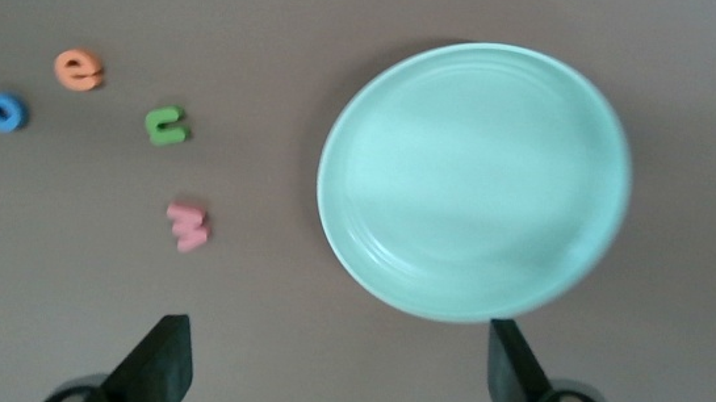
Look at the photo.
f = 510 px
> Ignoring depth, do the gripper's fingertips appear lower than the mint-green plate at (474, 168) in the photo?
Yes.
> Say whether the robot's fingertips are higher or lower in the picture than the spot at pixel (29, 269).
In the picture, the robot's fingertips appear lower than the spot at pixel (29, 269).
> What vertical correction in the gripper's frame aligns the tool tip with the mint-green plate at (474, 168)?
Shift 0.9 inches up.
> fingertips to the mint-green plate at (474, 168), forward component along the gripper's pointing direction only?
Estimated 7.2 inches.
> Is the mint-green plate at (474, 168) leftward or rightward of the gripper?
Right.
